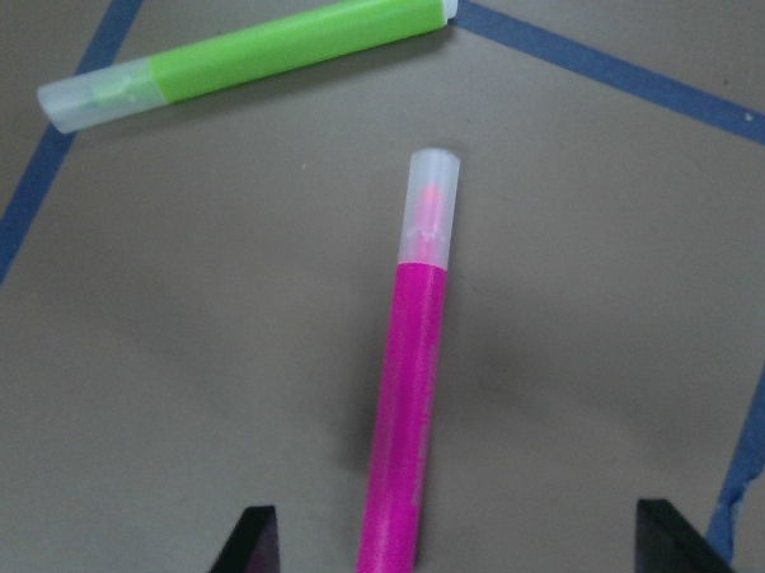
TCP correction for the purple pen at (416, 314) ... left by 0.4 inches; up by 2.1 inches
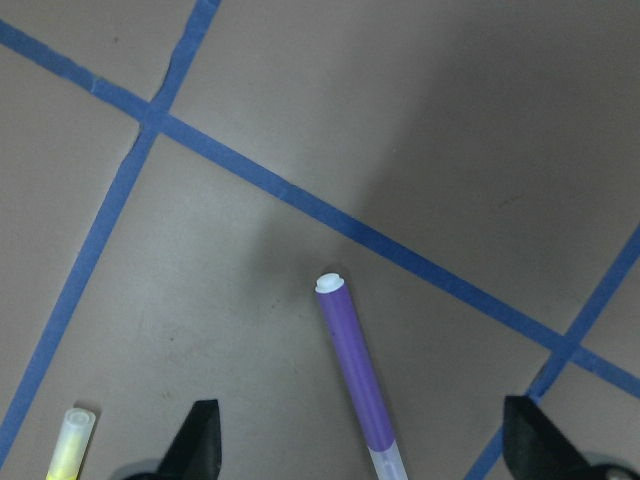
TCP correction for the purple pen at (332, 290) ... left by 0.3 inches; up by 1.0 inches
